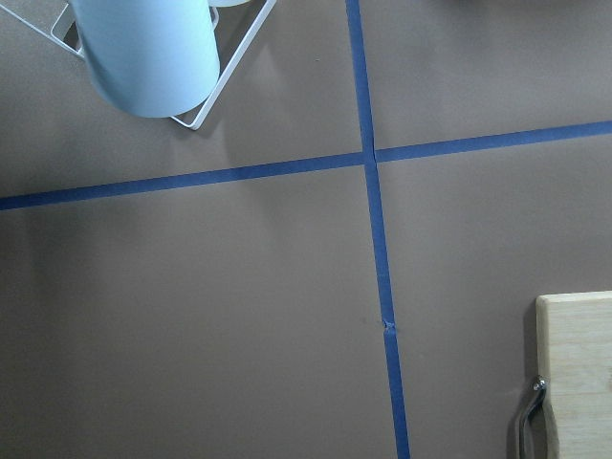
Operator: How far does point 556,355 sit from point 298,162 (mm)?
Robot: 243
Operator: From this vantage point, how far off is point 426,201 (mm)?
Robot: 346
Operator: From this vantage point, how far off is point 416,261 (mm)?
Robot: 349
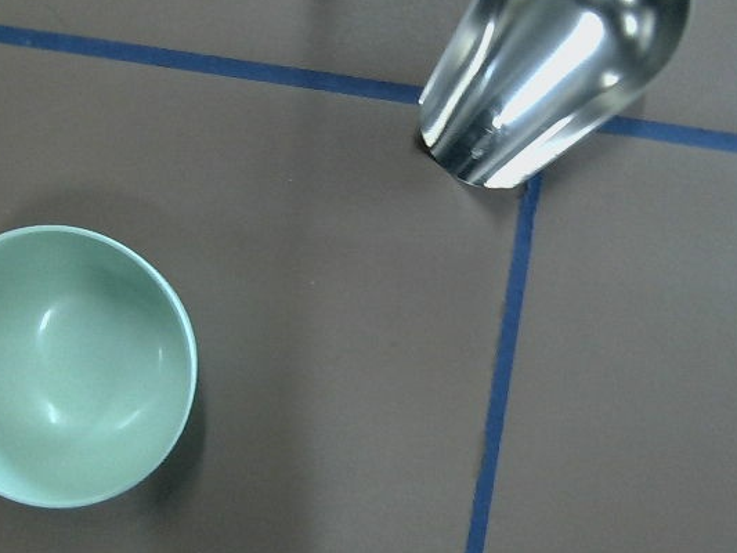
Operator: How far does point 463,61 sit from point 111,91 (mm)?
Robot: 192
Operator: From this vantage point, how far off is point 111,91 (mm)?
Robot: 352
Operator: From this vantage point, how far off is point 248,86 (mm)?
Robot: 352
